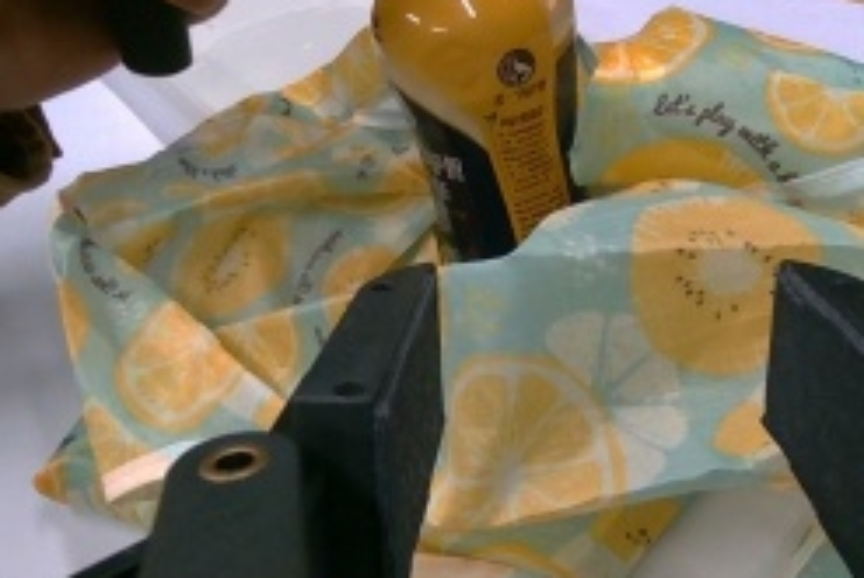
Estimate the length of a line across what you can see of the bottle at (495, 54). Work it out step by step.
True size ≈ 5.5 cm
Edge pixels: (383, 54), (575, 54)
Size in pixels = 575 − 383 = 192 px
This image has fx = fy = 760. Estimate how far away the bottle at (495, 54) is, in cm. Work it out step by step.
Depth = focal length × true size / size in pixels = 760 × 5.5 / 192 = 21.8 cm
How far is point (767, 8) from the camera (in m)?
0.471
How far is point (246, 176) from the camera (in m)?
0.300
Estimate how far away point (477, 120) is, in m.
0.220
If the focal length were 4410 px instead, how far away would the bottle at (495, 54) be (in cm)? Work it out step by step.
Depth = focal length × true size / size in pixels = 4410 × 5.5 / 192 = 126.3 cm
